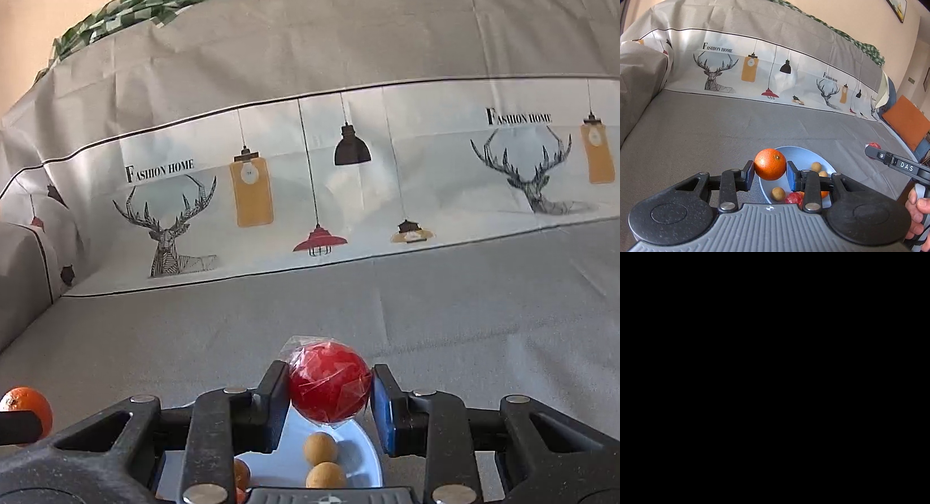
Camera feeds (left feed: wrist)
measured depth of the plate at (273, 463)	29.2 centimeters
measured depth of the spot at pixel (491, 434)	8.2 centimeters
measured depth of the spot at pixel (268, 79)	65.3 centimeters
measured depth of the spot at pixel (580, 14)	59.1 centimeters
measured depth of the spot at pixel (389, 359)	38.8 centimeters
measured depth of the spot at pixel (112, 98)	66.9 centimeters
